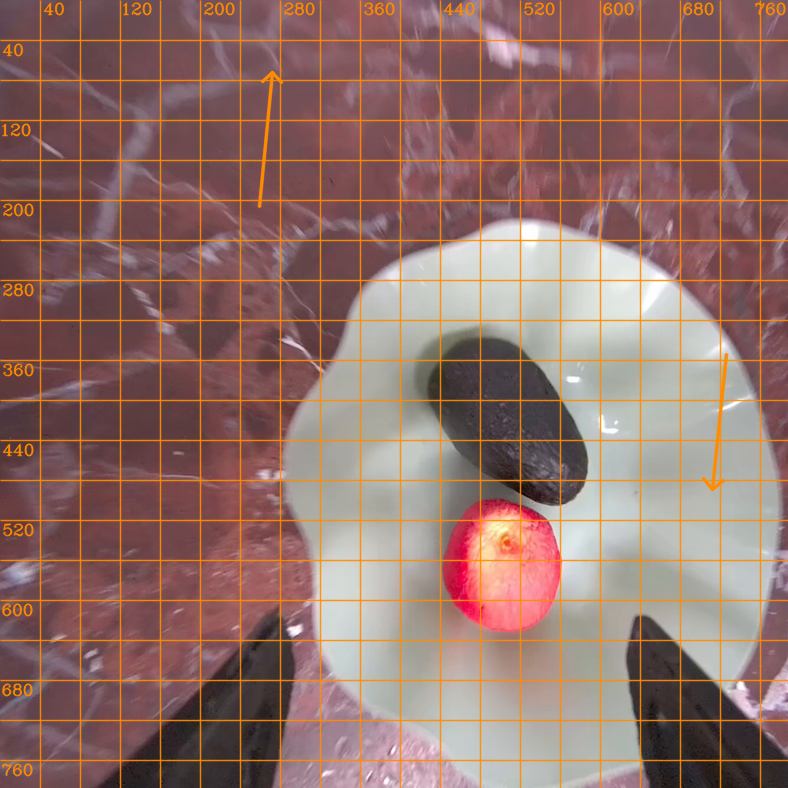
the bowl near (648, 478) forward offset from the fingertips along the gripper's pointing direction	0.142 m
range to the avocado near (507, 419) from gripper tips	0.118 m
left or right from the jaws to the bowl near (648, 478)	right
